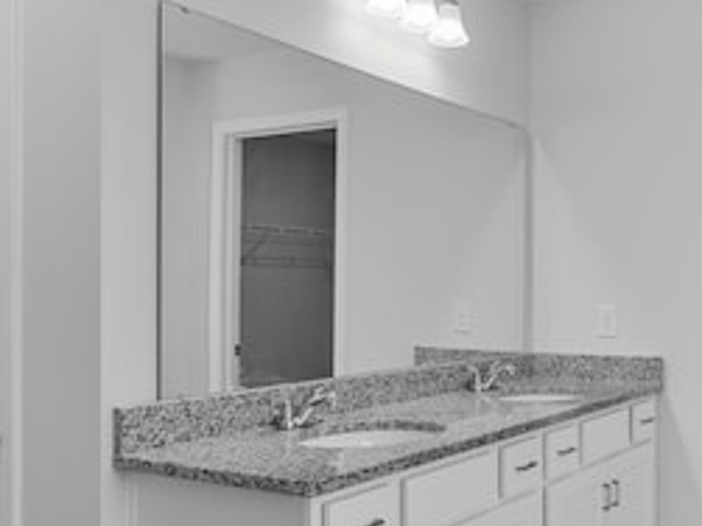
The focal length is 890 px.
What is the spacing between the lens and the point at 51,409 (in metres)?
2.14

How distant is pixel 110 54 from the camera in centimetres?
207

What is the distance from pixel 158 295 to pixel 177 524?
511 millimetres

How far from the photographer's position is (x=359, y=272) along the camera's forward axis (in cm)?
280

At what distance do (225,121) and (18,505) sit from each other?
1.02 meters

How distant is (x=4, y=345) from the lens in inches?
89.1

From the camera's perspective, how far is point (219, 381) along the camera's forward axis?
2.29 m

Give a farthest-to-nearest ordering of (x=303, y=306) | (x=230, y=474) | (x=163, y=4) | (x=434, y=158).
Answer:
(x=434, y=158)
(x=303, y=306)
(x=163, y=4)
(x=230, y=474)

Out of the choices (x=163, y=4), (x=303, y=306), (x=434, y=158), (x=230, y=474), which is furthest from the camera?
(x=434, y=158)

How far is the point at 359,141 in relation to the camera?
9.12 ft

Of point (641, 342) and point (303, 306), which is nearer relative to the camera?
point (303, 306)

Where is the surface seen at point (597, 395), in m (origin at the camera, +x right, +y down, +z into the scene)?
(0.85, 0.46, 2.97)

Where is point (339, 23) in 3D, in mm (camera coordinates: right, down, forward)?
(-17, -699, 2677)

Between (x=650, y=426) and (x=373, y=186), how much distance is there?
1349 millimetres

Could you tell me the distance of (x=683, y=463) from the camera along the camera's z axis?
313 cm

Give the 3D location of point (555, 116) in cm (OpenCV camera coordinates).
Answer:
(83, -59, 351)

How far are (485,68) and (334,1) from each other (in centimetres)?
87

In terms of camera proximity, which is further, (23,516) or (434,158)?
(434,158)

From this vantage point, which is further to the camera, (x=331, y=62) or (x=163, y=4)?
(x=331, y=62)

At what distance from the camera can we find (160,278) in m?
2.15

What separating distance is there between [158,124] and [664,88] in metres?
1.95

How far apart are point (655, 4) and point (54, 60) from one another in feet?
7.09

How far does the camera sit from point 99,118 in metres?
2.06
